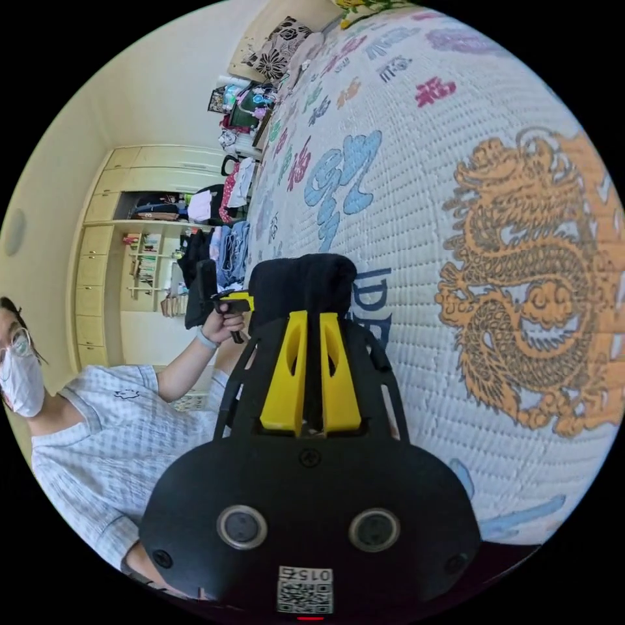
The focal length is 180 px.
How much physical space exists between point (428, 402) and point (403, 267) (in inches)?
3.52

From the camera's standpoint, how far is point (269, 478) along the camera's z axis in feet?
0.127

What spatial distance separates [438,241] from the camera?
0.297 ft

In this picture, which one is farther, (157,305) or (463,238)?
(157,305)

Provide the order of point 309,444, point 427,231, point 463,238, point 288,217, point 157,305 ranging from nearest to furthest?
point 309,444, point 463,238, point 427,231, point 288,217, point 157,305

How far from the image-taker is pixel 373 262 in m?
0.139

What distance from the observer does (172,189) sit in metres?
1.593

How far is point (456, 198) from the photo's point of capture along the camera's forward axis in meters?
0.075

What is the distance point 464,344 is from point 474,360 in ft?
0.033

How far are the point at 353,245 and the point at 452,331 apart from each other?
113 millimetres

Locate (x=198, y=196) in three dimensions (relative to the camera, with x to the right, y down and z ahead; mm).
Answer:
(-1238, -1291, 1469)

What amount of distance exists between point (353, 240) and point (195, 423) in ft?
1.449

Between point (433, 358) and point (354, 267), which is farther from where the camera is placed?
point (354, 267)

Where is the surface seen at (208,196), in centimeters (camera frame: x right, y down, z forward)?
(-110.9, -126.9, 147.4)

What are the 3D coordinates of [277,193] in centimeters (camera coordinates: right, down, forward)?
(-9.1, -31.2, 39.1)

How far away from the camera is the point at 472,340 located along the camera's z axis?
0.241 ft

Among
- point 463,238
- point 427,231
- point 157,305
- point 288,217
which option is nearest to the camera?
point 463,238

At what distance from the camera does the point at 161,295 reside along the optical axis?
84.01 inches

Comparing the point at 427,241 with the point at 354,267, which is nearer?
the point at 427,241

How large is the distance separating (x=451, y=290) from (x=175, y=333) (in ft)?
9.923

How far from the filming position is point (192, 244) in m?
0.634

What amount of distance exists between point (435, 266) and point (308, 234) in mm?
187

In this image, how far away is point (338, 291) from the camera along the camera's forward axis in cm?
15.9
